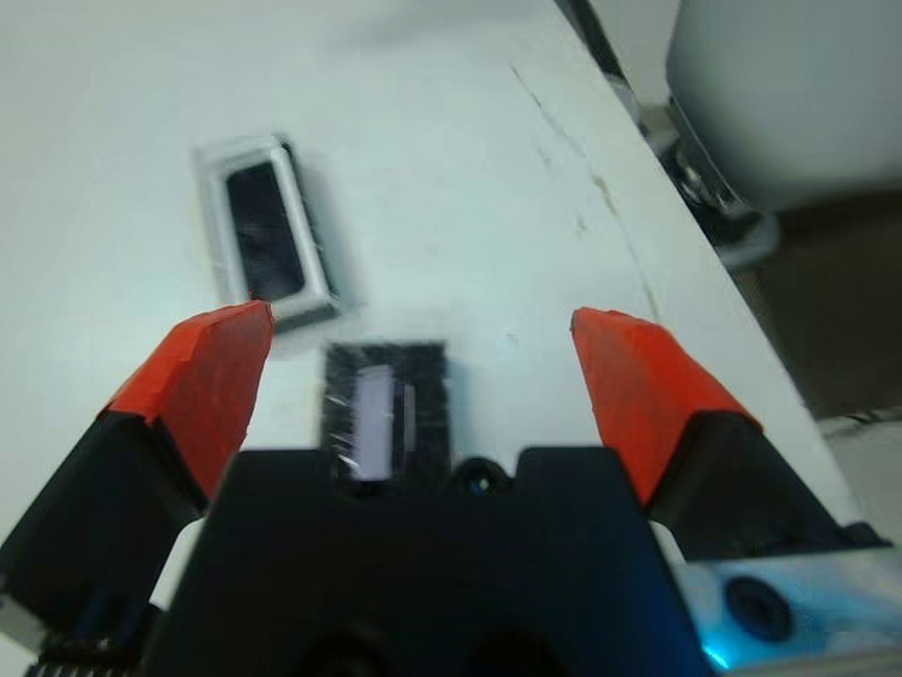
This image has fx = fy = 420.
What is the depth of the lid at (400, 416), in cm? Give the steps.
Actual size ≈ 5.1 cm
Edges: (320, 416), (448, 416)
Size in pixels = 448 - 320 = 128 px
Depth = focal length · actual size / size in pixels = 420 · 5.1 / 128 = 16.7 cm
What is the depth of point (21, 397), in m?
0.194
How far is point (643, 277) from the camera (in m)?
0.219
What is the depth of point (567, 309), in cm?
21.3
